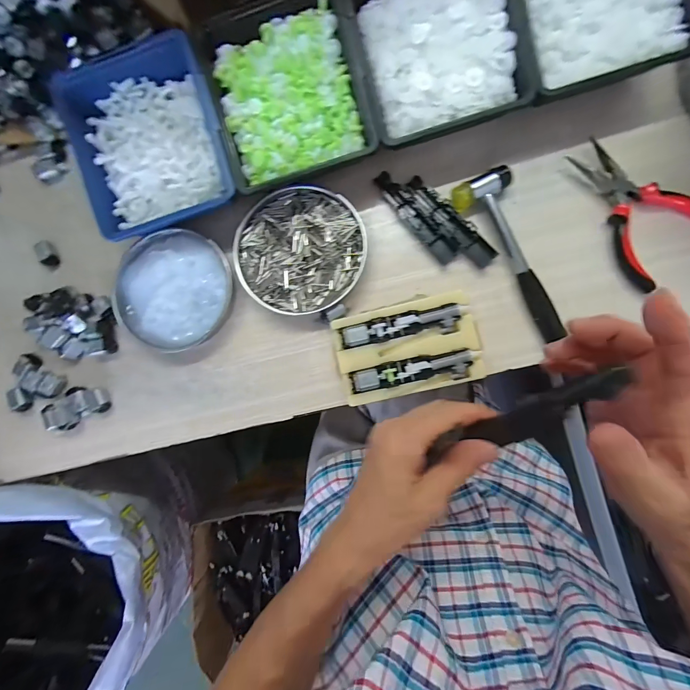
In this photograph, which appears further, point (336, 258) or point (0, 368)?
point (0, 368)

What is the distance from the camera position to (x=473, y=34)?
0.306m

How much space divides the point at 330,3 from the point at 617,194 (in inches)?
13.03

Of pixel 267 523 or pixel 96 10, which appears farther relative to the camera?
pixel 267 523

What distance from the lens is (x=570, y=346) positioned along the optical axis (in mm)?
223

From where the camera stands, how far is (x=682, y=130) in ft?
1.104

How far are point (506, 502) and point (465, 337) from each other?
0.192 m

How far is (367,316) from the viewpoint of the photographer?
0.341m

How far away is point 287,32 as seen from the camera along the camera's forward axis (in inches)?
12.62

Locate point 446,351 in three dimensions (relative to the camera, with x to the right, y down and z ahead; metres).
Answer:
(0.101, 0.006, 0.332)

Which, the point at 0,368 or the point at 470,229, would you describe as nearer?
the point at 470,229

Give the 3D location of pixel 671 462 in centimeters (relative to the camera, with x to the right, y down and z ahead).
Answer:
(18.5, 6.7, 19.0)

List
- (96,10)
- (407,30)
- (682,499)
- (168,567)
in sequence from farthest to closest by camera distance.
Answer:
1. (168,567)
2. (96,10)
3. (407,30)
4. (682,499)

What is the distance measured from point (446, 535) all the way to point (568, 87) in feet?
1.449

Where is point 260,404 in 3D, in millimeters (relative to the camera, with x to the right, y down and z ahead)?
(-91, 64, 361)

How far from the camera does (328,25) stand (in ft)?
1.030

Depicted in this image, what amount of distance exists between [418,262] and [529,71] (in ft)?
0.612

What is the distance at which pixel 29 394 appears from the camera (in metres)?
0.384

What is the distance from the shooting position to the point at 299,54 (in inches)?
12.61

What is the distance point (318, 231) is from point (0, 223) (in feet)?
1.417

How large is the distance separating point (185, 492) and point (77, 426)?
1.100 feet

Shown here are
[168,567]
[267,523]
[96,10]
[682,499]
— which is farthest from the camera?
[267,523]

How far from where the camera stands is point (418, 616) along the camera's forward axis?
0.257 m
